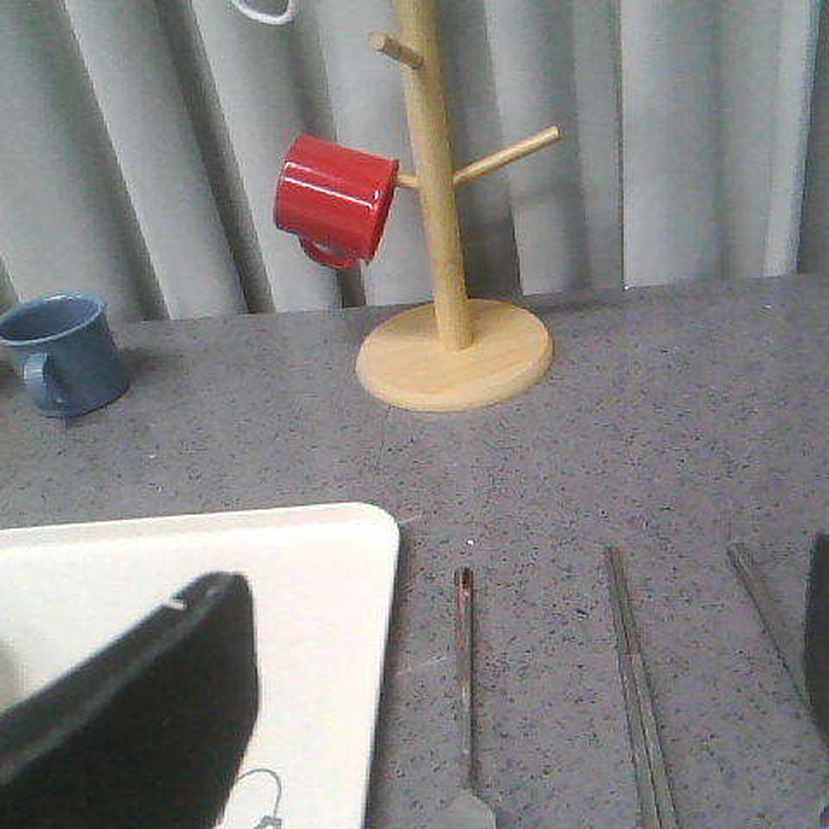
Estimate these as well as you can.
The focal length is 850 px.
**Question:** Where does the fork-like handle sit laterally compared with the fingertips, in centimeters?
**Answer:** 3.6 centimeters left, more or less.

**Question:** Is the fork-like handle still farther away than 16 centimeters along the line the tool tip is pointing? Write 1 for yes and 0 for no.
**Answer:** 1

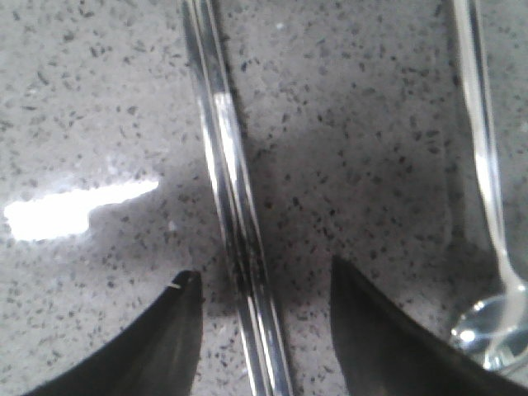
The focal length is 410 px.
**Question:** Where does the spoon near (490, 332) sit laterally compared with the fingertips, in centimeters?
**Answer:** 7.7 centimeters right, more or less.

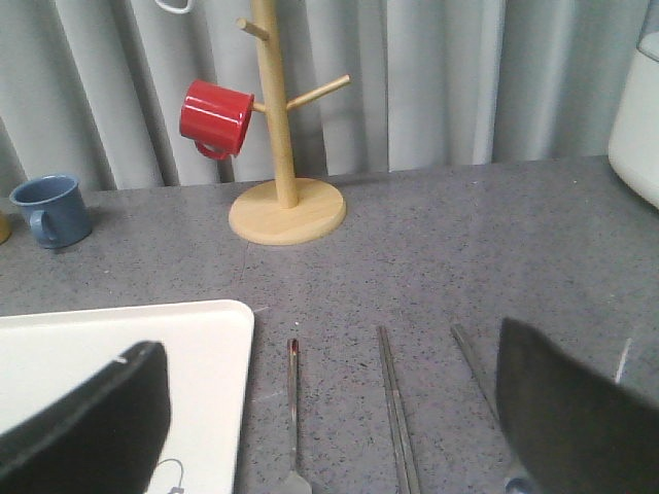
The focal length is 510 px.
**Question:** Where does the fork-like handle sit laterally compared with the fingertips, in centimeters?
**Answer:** 3.6 centimeters left, more or less.

